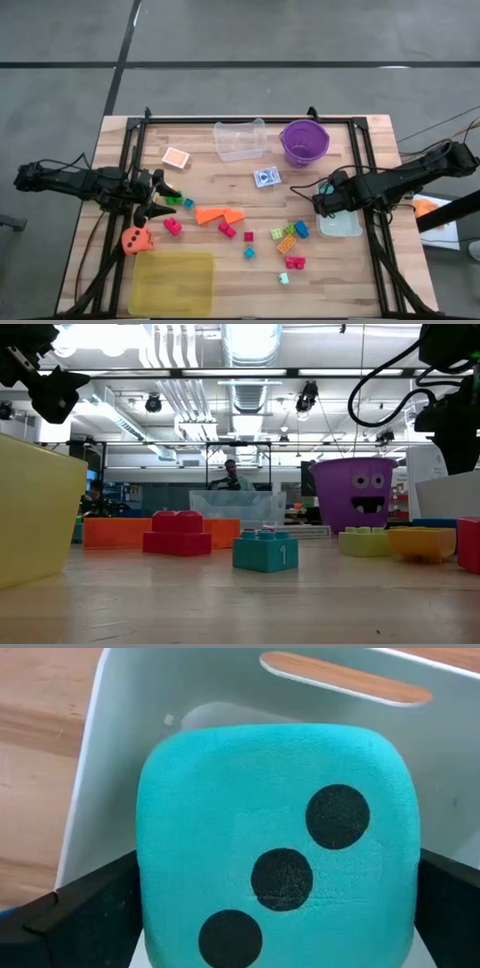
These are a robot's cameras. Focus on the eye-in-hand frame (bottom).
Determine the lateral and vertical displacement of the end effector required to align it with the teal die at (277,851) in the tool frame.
0.003 m left; 0.014 m up

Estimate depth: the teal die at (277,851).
0.088 m

